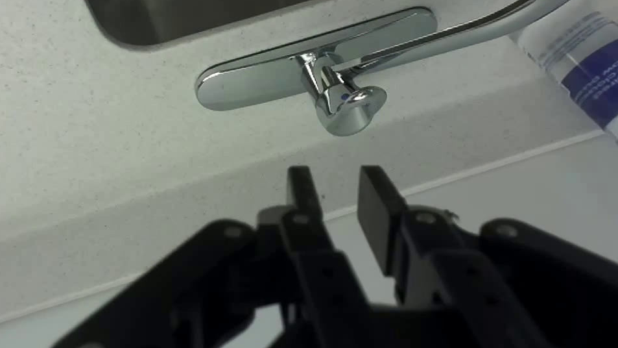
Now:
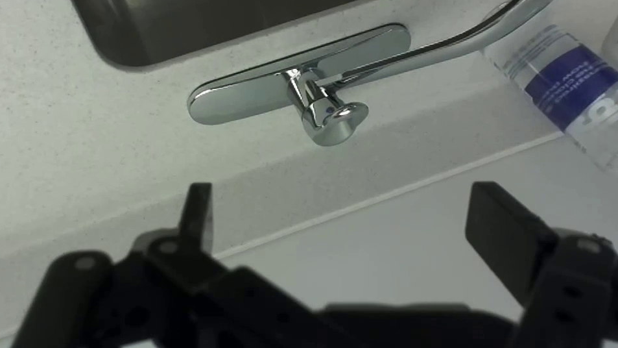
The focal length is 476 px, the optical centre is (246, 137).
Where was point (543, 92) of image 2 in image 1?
[581, 86]
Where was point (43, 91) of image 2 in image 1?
[42, 68]
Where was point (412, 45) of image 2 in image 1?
[438, 30]
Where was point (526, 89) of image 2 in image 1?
[563, 82]
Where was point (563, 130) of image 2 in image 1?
[604, 127]
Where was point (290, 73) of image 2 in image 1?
[304, 57]
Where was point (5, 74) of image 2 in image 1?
[2, 49]
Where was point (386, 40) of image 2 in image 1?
[409, 25]
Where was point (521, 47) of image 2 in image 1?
[557, 38]
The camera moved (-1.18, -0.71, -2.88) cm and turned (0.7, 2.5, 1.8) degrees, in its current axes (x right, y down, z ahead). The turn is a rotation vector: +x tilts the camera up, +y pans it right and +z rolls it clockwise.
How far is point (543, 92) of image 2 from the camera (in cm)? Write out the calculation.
Same point in image 1: (581, 86)
Lens distortion: small
Without the rotation = (581, 86) rotated by (-0.7, -2.5, -1.8) degrees = (549, 83)
Shift in y = 83 - 92 = -9 px, too small to triangulate
Depth by eye ~ 50.8 cm
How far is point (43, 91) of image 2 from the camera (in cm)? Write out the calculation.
Same point in image 1: (42, 68)
Lens distortion: small
Without the rotation = (42, 68) rotated by (-0.7, -2.5, -1.8) degrees = (15, 79)
Shift in x = 15 - 43 = -28 px
Pixels from centre = 15 - 246 = -231 px
Depth = (focal length * move right - pixels from centre * move ahead) / shift = (476 * (-1.18) - (-231) * (-2.88)) / (-28) = (-561.68 - 665.28) / (-28) = -1226.96 / (-28) = 43.8 cm
